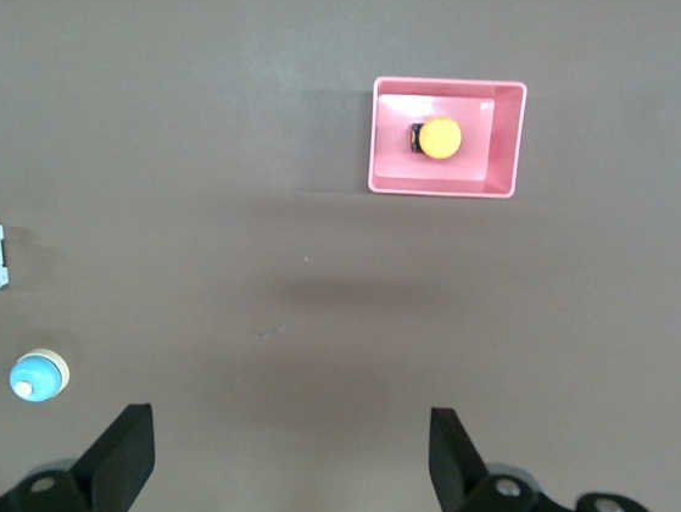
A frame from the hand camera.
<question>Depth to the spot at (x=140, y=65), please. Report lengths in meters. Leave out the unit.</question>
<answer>0.506</answer>
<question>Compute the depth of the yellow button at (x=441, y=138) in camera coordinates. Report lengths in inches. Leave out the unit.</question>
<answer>17.5</answer>
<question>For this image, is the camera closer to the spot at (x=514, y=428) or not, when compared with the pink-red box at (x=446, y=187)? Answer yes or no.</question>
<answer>No</answer>
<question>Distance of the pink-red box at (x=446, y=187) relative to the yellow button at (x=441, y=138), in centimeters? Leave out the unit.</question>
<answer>7.5</answer>
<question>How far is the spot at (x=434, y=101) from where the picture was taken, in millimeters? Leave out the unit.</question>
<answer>515</answer>
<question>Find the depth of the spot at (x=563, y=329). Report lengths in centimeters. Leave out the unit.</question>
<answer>58.0</answer>
